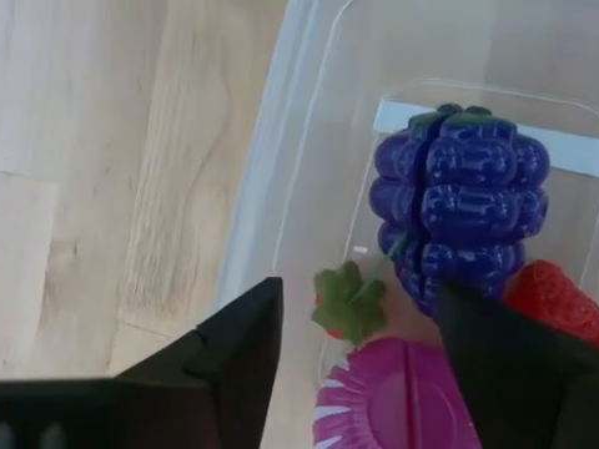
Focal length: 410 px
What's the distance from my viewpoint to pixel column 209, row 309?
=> Maybe 176 millimetres.
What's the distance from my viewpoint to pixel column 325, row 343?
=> Maybe 156 millimetres.
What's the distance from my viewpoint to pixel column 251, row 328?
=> Maybe 77 millimetres.
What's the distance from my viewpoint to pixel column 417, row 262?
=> Maybe 108 millimetres.
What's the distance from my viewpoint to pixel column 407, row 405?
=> Maybe 102 millimetres.
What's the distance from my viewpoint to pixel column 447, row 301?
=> Maybe 96 millimetres.
